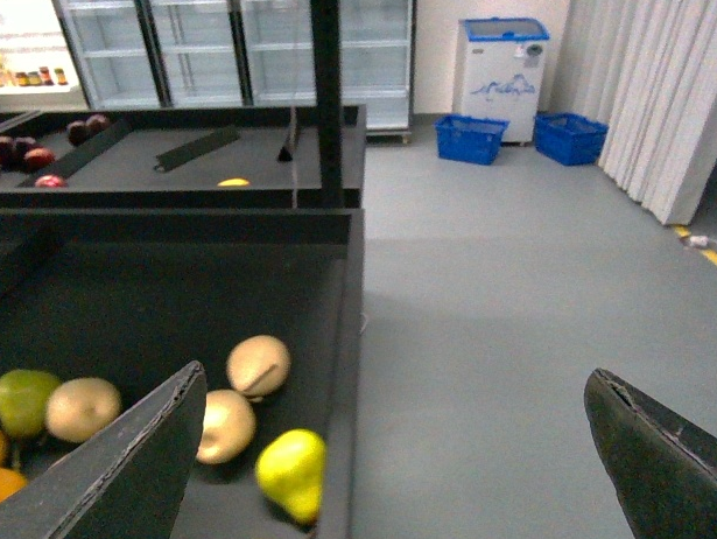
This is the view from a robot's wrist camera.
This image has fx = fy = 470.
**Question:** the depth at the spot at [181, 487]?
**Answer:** The depth is 3.4 in.

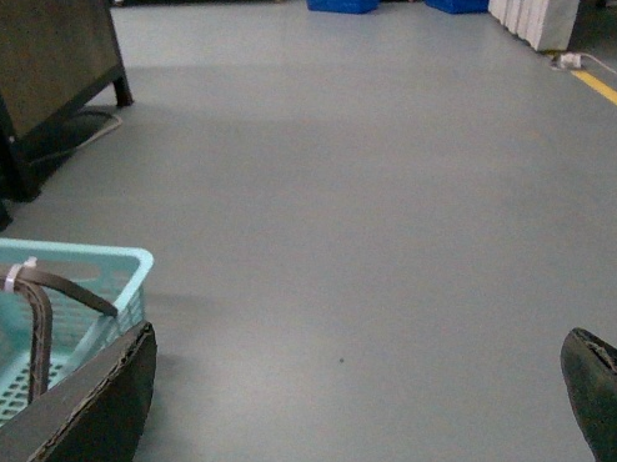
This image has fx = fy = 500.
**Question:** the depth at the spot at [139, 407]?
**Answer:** The depth is 3.6 in.

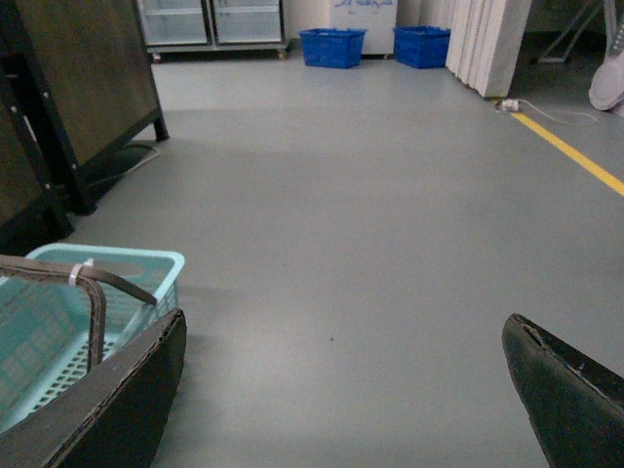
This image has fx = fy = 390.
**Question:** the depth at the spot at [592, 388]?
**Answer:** The depth is 2.8 in.

